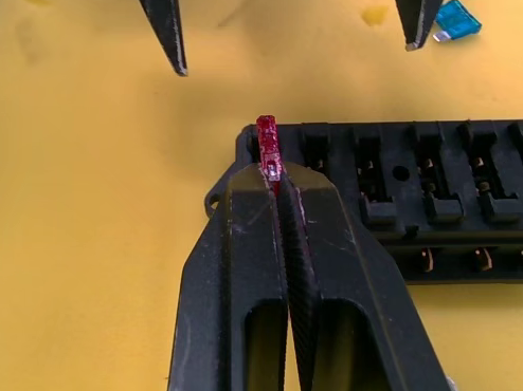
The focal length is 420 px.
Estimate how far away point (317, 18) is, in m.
0.182
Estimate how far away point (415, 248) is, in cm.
11.6
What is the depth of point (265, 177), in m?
0.089
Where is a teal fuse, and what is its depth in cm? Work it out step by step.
Location: (455, 19)
Endpoints: (436, 40), (468, 11)
Size in the image = sqrt((468 - 436)**2 + (40 - 11)**2) = 43 px
True size ~ 1.8 cm
Depth = focal length * true size / size in the image = 420 * 1.8 / 43 = 17.6 cm
